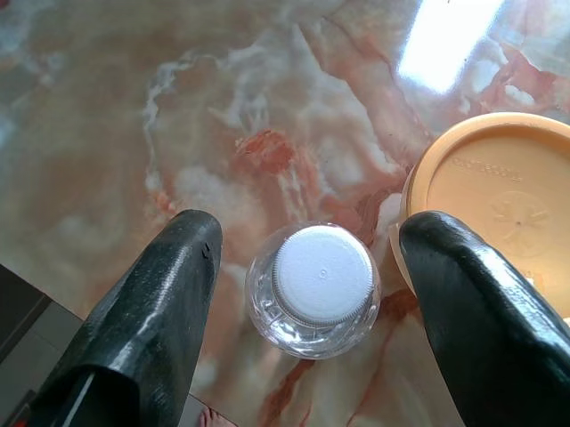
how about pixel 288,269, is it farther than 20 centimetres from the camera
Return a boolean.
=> False
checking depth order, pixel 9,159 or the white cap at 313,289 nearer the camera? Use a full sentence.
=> In this photo, of pixel 9,159 and the white cap at 313,289, the one closer to the camera is the white cap at 313,289.
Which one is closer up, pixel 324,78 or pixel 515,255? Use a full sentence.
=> Of pixel 324,78 and pixel 515,255, the lower depth value goes to pixel 515,255.
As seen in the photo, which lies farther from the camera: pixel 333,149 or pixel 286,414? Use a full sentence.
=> Of pixel 333,149 and pixel 286,414, the more remote from the camera is pixel 333,149.
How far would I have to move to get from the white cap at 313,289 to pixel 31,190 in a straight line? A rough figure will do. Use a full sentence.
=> The Euclidean distance from the white cap at 313,289 to pixel 31,190 measures 24 centimetres.
